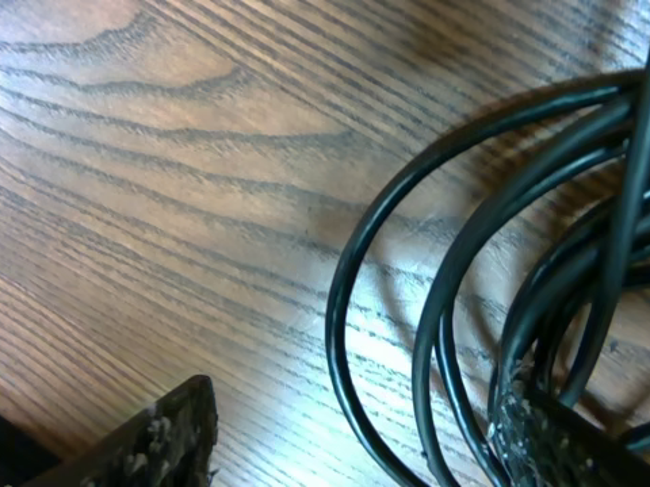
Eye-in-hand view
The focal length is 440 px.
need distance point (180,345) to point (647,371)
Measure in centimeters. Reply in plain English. The 3D distance between point (180,345) and point (647,371) comes to 14.4 centimeters.
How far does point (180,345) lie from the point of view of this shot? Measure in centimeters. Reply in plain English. In camera coordinates, point (180,345) has a depth of 16.1 centimeters.
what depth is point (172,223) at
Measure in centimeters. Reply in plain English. Measured from the camera, point (172,223) is 14.3 centimeters away.
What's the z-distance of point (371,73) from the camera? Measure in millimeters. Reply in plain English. From the viewpoint of this photo, point (371,73) is 104 millimeters away.
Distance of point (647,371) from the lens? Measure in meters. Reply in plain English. Relative to the camera, point (647,371) sits at a depth of 0.102 meters.
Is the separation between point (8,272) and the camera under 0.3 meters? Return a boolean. True
